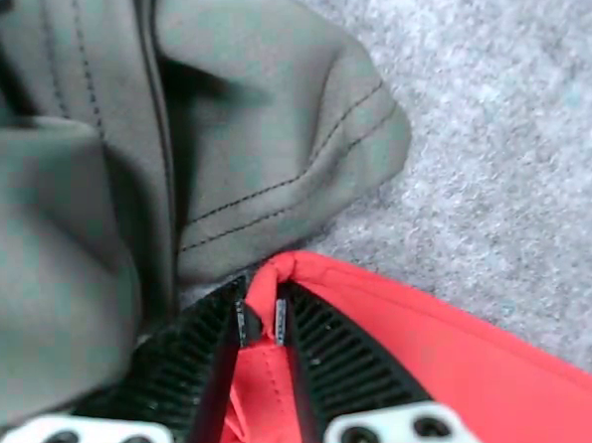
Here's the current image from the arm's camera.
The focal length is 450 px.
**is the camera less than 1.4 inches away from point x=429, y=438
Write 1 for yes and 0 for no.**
0

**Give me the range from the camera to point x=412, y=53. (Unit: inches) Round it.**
4 inches from the camera.

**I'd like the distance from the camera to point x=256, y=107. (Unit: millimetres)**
It's about 91 millimetres away.

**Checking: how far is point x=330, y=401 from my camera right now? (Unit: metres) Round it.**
Around 0.08 metres.

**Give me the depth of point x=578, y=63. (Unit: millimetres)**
It's about 110 millimetres away.

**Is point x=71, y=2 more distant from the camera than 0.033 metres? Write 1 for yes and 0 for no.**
1

